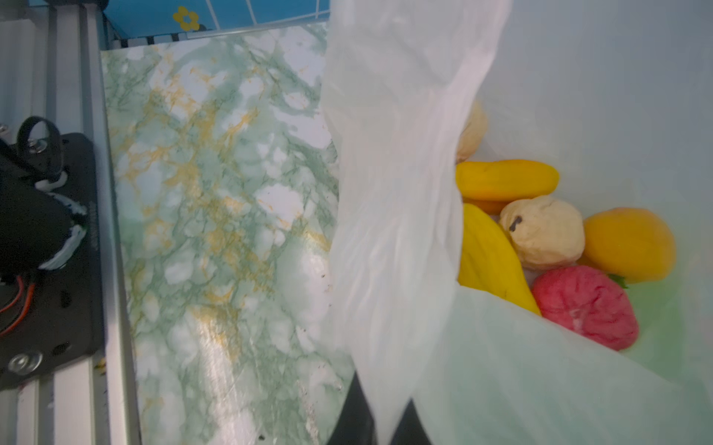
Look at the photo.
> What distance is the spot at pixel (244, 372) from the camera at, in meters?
About 0.19m from the camera.
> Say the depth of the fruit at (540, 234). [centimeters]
I'd say 22cm.
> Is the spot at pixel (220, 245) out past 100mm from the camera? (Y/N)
Y
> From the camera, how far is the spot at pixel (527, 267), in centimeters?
Approximately 24cm.
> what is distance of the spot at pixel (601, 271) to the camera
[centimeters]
Somewhere near 21cm.
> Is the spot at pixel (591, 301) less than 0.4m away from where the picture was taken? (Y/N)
Y
